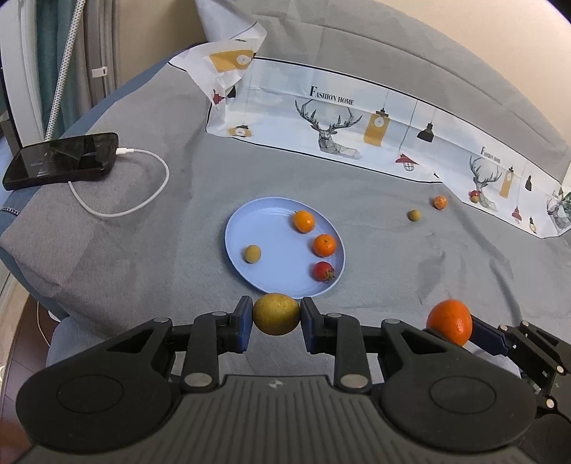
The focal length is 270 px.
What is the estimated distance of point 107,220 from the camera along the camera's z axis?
0.23 m

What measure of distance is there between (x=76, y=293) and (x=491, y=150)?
1092 mm

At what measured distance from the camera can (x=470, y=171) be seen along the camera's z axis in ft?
2.37

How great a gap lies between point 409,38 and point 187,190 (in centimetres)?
69.1

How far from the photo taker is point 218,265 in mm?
386

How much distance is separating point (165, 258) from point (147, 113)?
224 millimetres

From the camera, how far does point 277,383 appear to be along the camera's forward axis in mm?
60

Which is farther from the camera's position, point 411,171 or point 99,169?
point 411,171

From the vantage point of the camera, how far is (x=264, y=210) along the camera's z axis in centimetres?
46.2

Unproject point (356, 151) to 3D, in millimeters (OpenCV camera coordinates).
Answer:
(213, -241, 680)

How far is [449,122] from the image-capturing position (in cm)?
63.3

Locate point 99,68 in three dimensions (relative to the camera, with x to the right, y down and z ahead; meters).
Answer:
(-0.523, -0.497, 0.521)

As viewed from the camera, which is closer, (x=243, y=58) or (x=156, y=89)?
(x=156, y=89)

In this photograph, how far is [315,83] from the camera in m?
0.61

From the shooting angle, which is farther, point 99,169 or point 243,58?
point 243,58

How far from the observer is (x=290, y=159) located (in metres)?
0.59

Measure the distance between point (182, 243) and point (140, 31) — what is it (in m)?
0.85
